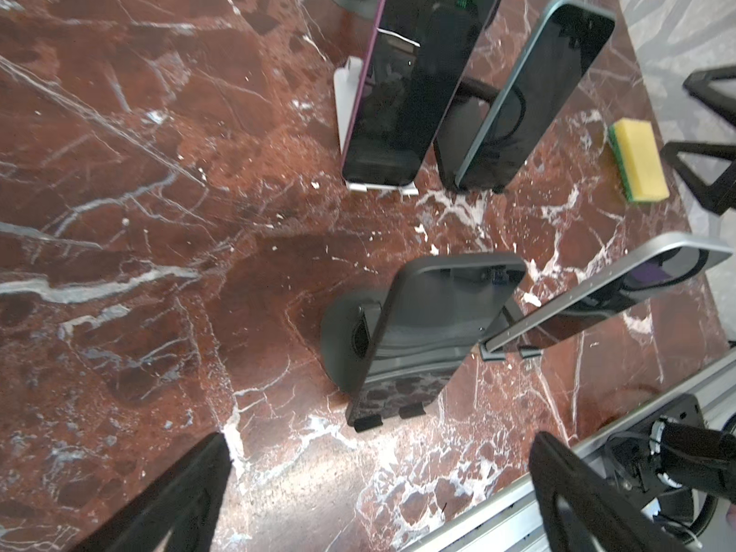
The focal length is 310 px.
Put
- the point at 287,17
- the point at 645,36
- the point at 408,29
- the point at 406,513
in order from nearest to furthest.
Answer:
the point at 408,29, the point at 406,513, the point at 287,17, the point at 645,36

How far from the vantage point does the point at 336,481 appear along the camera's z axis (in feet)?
0.783

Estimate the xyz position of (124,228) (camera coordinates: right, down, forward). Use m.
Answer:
(-0.167, -0.030, 0.220)

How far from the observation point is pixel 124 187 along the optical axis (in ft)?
0.735

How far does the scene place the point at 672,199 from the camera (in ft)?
1.620

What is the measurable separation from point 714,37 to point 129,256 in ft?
2.804

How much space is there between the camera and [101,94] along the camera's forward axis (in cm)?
22.9

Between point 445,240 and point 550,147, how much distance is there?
22.2cm

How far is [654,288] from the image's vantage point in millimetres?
190

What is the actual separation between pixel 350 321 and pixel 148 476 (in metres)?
0.161

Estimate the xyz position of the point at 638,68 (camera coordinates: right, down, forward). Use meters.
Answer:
(0.481, -0.344, 0.529)

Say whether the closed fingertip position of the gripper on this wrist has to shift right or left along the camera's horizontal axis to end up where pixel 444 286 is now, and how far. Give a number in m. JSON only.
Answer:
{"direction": "right", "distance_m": 0.032}

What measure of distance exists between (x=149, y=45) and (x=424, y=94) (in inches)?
8.49

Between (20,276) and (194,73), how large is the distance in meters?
0.178

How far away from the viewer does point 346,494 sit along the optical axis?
0.786 feet

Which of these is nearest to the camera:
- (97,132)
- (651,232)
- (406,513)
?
(97,132)

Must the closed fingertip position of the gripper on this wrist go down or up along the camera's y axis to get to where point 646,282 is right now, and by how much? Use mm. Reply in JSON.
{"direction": "up", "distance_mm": 47}

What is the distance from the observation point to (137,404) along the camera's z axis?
0.675ft

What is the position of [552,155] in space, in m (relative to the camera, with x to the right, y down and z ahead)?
(0.244, -0.149, 0.399)

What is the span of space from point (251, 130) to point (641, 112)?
0.628 meters

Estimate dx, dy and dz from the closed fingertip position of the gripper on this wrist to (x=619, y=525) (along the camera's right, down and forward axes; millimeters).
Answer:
(47, -5, -35)

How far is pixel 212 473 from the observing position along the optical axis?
88 millimetres

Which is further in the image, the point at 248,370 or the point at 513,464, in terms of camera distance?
the point at 513,464

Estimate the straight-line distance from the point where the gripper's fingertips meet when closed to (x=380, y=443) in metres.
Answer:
0.179

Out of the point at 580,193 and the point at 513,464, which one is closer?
the point at 513,464

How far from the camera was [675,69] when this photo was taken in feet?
1.744

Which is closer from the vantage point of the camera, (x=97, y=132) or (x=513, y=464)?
(x=97, y=132)
